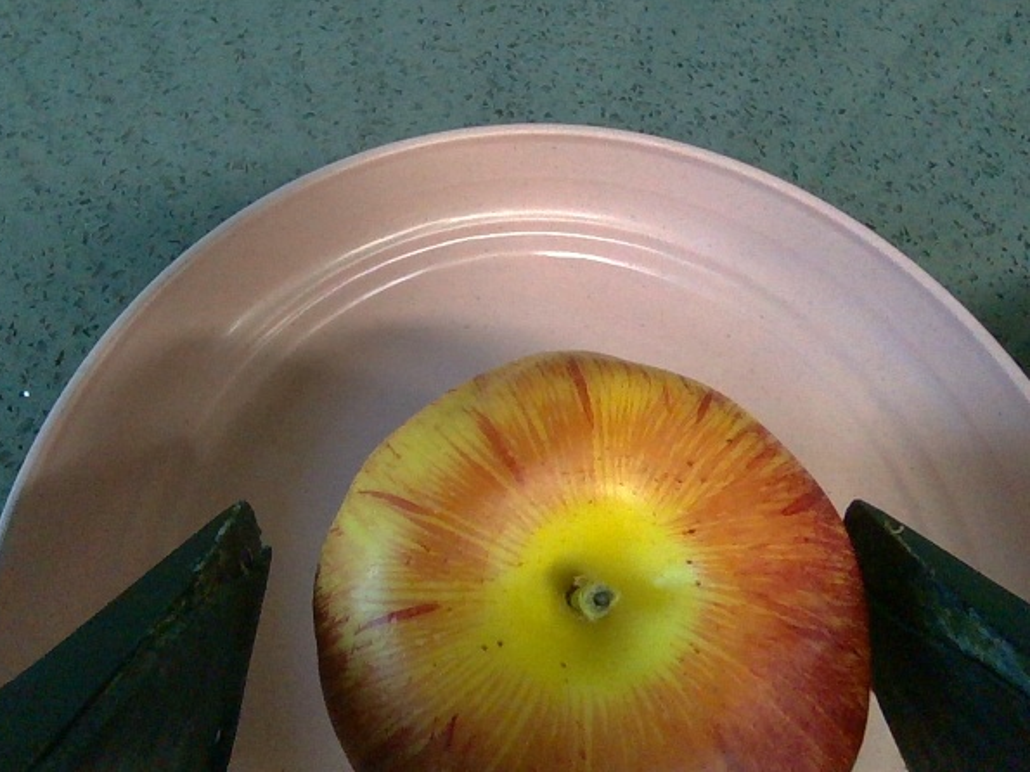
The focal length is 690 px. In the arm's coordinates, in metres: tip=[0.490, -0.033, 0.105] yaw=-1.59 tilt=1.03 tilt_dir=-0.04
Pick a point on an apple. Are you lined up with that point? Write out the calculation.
Apple: at (594, 591)
Spot straight below the gripper: (536, 512)
Gap right in the picture ≈ 0.003 m
Gap up in the picture ≈ -0.016 m
Picture right, in the arm's axes = (cos(yaw), sin(yaw)) = (cos(-1.59), sin(-1.59)) = (-0.019, -1.000)
Picture up, in the arm's axes = (-sin(yaw), cos(yaw)) = (1.000, -0.019)
Move = gap right × picture right + gap up × picture up = 0.003 × (-0.019, -1.000) + (-0.016) × (1.000, -0.019) = (-0.016, -0.003) m
Goal = tip + move = (0.490, -0.033) + (-0.016, -0.003) = (0.474, -0.036) m
Length of the move = √((-0.016)² + (-0.003)²) = 0.016 m
Lined up (within 0.02 m)? 0.016 < 0.02, so yes
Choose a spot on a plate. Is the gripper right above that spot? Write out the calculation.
Plate: at (444, 270)
Spot straight below the gripper: (536, 512)
Gap right in the picture ≈ -0.015 m
Gap up in the picture ≈ 0.065 m
Picture right, in the arm's axes = (cos(yaw), sin(yaw)) = (cos(-1.59), sin(-1.59)) = (-0.019, -1.000)
Picture up, in the arm's axes = (-sin(yaw), cos(yaw)) = (1.000, -0.019)
Move = gap right × picture right + gap up × picture up = -0.015 × (-0.019, -1.000) + 0.065 × (1.000, -0.019) = (0.065, 0.014) m
Goal = tip + move = (0.490, -0.033) + (0.065, 0.014) = (0.555, -0.019) m
Length of the move = √(0.065² + 0.014²) = 0.066 m
Lined up (within 0.02 m)? 0.066 ≥ 0.02, so no
